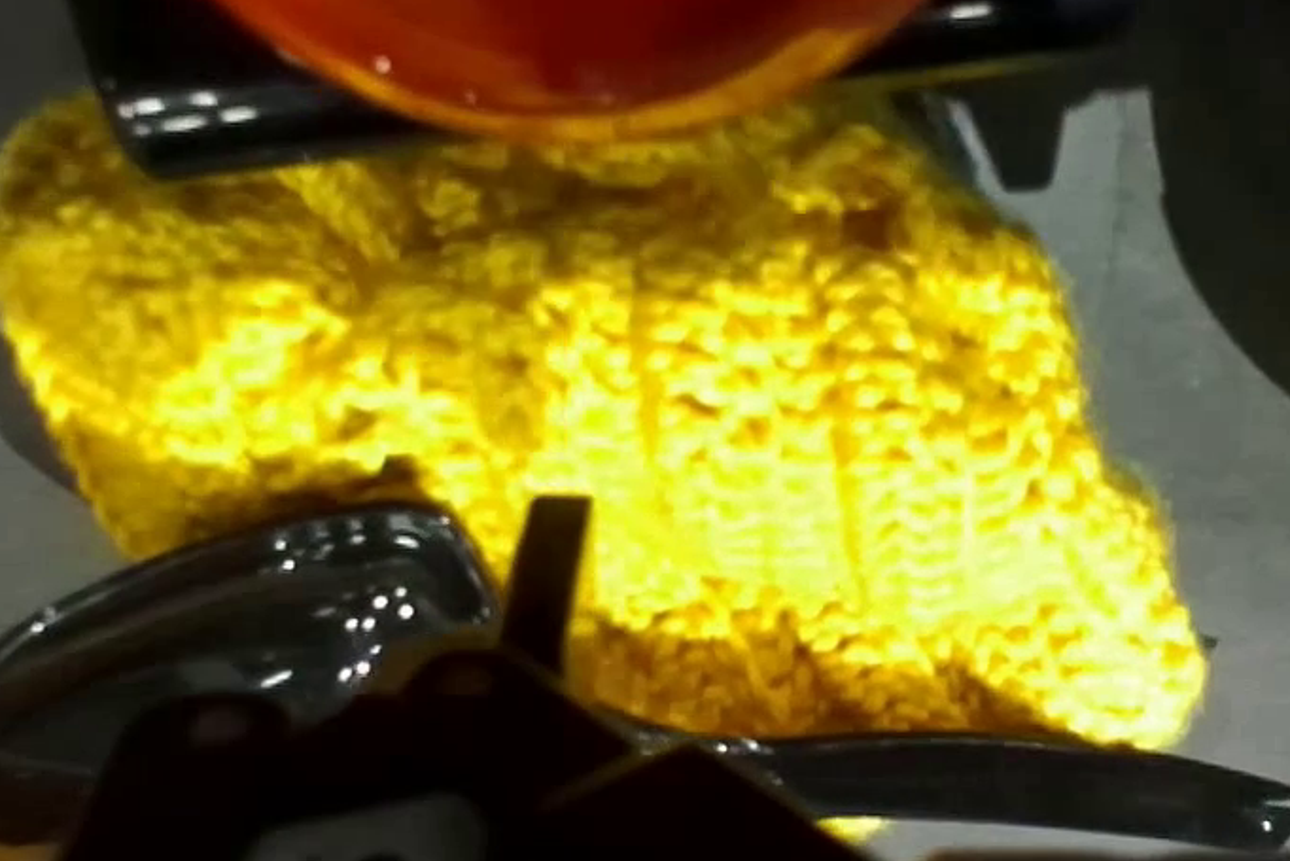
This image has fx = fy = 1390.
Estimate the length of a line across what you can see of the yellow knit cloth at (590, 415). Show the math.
Real size ≈ 15.4 cm
Opposite edges: (36, 399), (1091, 430)
Apparent size = √((1091 − 36)² + (430 − 399)²) = 1055 px
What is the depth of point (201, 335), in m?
0.19
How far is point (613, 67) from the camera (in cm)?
11.8
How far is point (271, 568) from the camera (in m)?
0.20
